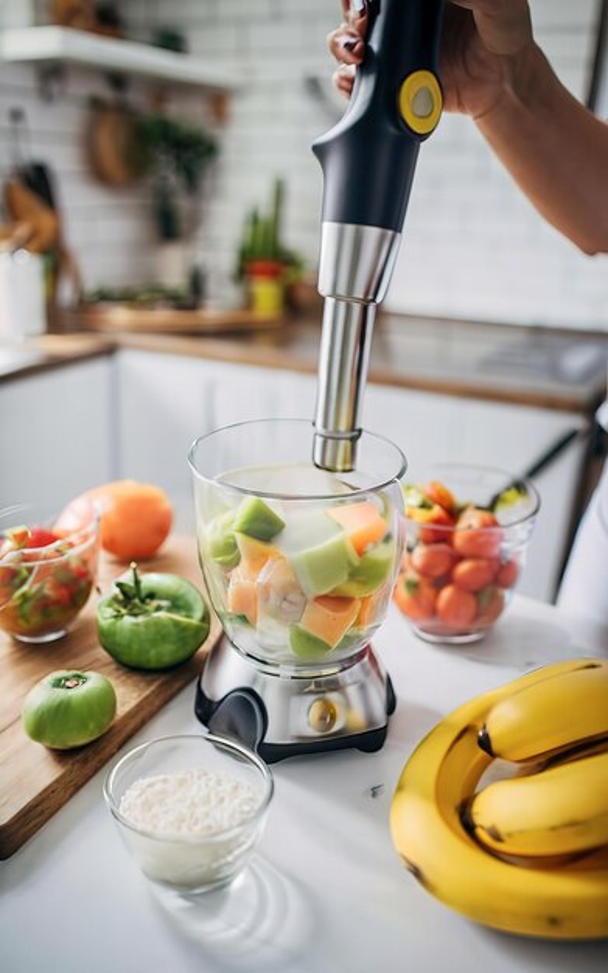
| straight-line distance the bowl of white rice at [190, 809] to the glass bowl of cherry tomatoes at [462, 551] | 29.7 cm |
| depth of the green tomato at [151, 620] | 84.9 cm |
| range offset point [162, 718] behind point [349, 224] | 12.3 cm |
| measured depth of the glass bowl of cherry tomatoes at [462, 551] | 90.7 cm |
